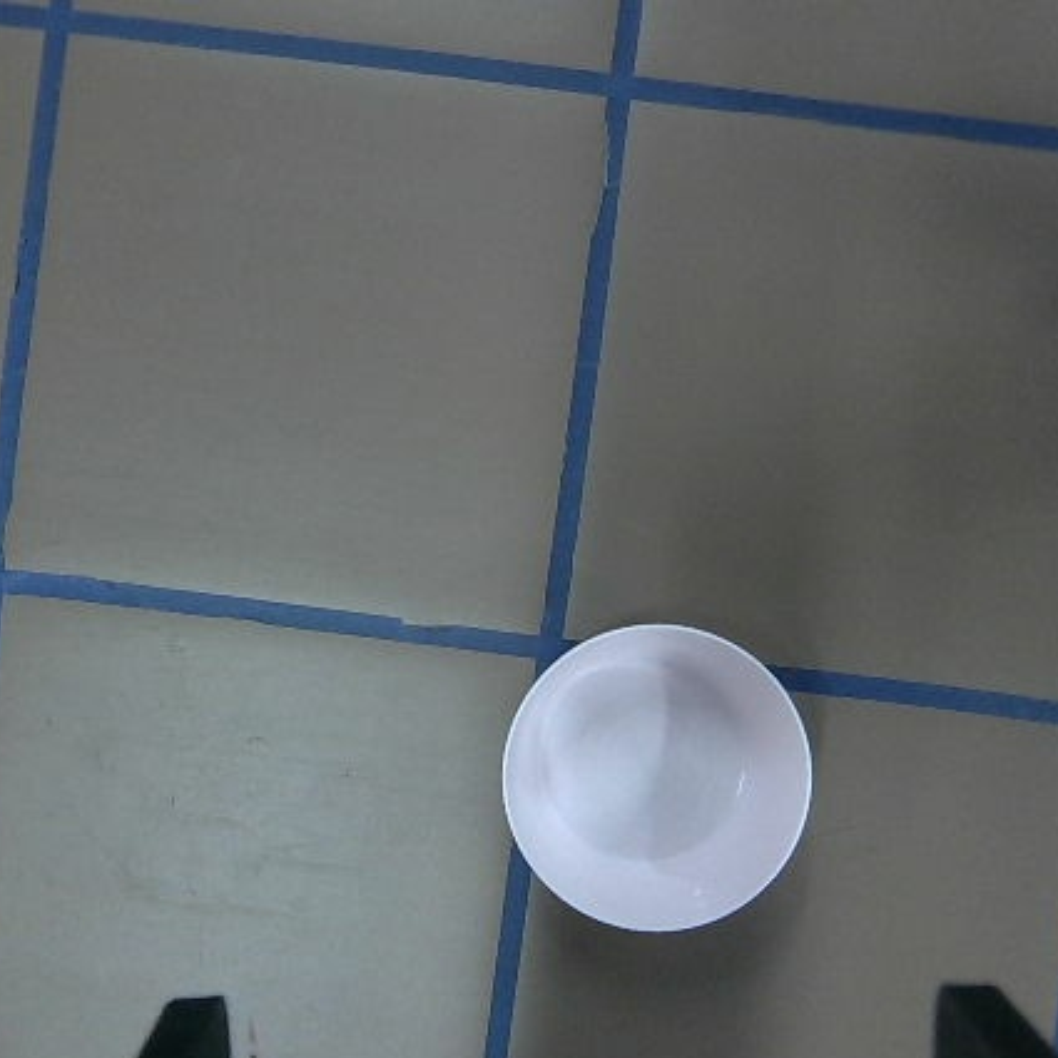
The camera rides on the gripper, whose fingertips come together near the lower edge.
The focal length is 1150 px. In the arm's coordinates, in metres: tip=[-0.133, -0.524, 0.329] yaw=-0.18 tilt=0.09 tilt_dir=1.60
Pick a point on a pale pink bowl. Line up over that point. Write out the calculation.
Pale pink bowl: at (658, 780)
Where the gripper would land: (531, 728)
Gap right in the image ≈ 0.053 m
Gap up in the image ≈ -0.024 m
Image right, in the arm's axes = (cos(yaw), sin(yaw)) = (cos(-0.18), sin(-0.18)) = (0.984, -0.179)
Image up, in the arm's axes = (-sin(yaw), cos(yaw)) = (0.179, 0.984)
Move = gap right * image right + gap up * image up = 0.053 * (0.984, -0.179) + (-0.024) * (0.179, 0.984) = (0.048, -0.033) m
Goal = tip + move = (-0.133, -0.524) + (0.048, -0.033) = (-0.085, -0.557) m
Length of the move = sqrt(0.048^2 + (-0.033)^2) = 0.058 m
Lined up before the move (within 0.02 m)? 0.058 >= 0.02, so no
